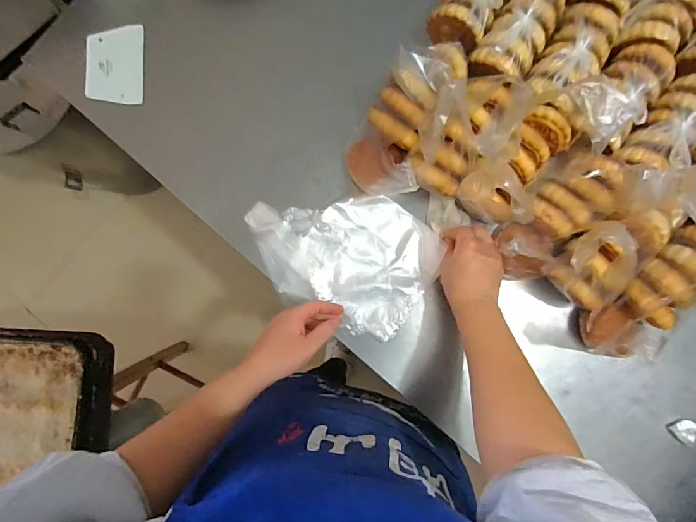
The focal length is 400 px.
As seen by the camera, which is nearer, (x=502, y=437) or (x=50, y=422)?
(x=502, y=437)

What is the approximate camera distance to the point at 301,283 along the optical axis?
23.42 inches

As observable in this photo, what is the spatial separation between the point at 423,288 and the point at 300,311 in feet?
0.605

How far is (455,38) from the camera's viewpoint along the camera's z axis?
0.561m

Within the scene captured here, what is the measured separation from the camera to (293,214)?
602mm

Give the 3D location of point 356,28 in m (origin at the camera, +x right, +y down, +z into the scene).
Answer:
(0.016, -0.415, 0.715)

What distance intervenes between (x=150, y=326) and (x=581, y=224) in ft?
4.506

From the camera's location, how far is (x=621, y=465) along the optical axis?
54.2cm

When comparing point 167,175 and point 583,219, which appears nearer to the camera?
point 583,219

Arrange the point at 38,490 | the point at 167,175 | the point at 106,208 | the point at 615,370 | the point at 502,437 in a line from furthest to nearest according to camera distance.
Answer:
1. the point at 106,208
2. the point at 167,175
3. the point at 615,370
4. the point at 502,437
5. the point at 38,490

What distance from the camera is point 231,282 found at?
1.433 m

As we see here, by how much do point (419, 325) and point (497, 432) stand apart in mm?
214

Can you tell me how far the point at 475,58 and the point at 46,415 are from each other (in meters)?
0.861

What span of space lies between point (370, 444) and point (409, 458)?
4.7cm

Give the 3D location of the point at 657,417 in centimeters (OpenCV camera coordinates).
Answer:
(42.7, 21.6, 55.2)

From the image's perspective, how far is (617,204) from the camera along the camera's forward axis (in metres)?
0.496

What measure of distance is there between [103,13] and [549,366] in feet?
3.039

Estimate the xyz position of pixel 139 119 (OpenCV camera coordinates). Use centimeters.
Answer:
(-33.3, -22.6, 63.9)

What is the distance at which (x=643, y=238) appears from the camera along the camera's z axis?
1.692 ft

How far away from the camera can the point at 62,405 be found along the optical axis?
0.658 metres

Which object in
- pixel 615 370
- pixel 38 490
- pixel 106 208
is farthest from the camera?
pixel 106 208

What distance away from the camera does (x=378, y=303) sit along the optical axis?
0.579 meters

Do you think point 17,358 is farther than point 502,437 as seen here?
Yes
